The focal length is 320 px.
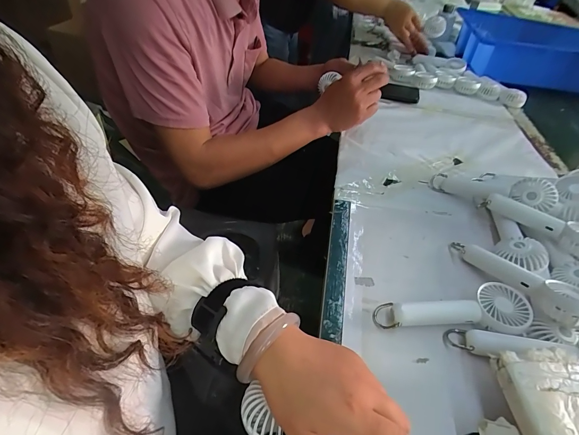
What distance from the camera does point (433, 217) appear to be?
1.615 ft

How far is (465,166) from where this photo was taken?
1.952 feet

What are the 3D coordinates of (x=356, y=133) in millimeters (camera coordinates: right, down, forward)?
(132, -167, 640)

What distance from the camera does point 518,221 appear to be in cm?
45.4

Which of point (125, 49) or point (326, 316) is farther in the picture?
point (125, 49)

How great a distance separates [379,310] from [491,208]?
0.819 ft

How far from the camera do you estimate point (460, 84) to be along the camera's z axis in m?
0.828

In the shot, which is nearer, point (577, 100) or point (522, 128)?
point (522, 128)

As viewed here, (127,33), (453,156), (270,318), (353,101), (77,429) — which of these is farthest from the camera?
(453,156)

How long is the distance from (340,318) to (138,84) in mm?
459

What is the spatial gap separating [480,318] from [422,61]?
832mm

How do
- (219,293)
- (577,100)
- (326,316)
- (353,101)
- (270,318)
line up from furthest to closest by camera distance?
(577,100) > (353,101) > (326,316) > (219,293) > (270,318)

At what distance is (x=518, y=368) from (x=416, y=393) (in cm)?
9.1

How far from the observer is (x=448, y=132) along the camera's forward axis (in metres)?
0.694

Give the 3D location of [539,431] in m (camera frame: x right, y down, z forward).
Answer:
(0.192, 0.164, 0.248)

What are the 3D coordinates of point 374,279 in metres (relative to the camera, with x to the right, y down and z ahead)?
(0.105, 0.077, 0.400)

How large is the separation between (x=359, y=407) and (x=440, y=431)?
116mm

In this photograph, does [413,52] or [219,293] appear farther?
[413,52]

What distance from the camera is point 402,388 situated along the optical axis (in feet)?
1.036

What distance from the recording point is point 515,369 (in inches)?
10.98

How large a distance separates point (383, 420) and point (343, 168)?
393 mm

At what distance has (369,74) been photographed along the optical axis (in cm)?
56.4

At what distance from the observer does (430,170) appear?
570mm
